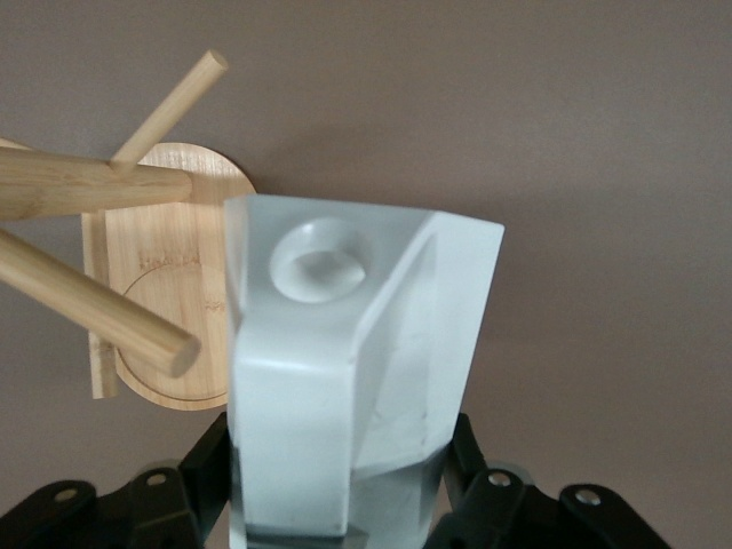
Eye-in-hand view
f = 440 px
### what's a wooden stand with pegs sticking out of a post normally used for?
it's normally used for hanging things like mugs on the pegs.

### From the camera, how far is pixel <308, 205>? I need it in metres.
Roughly 0.11 m

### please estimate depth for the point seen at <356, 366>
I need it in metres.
Roughly 0.09 m

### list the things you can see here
a wooden stand with pegs and a round base, a pale angular object with a round dimple, and two black gripper fingers.

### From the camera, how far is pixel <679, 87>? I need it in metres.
Roughly 0.38 m

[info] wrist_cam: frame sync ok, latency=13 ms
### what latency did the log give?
13 ms

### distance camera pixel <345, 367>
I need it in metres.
Roughly 0.09 m

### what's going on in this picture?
a black gripper is around a pale, angular object next to a wooden peg stand on a plain brownish-grey surface.

